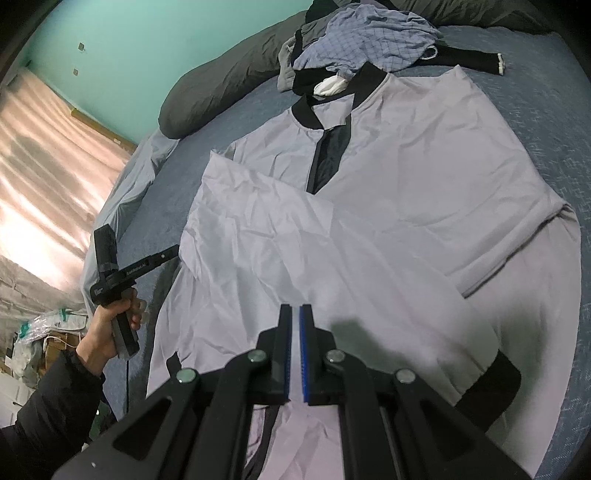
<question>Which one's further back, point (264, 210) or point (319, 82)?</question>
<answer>point (319, 82)</answer>
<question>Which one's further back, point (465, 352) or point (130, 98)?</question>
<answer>point (130, 98)</answer>
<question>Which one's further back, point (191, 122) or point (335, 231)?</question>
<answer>point (191, 122)</answer>
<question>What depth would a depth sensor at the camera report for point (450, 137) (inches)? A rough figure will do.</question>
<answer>6</answer>
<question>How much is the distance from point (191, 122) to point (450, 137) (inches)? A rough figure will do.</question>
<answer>40</answer>
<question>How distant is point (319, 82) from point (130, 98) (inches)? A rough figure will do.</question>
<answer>58</answer>
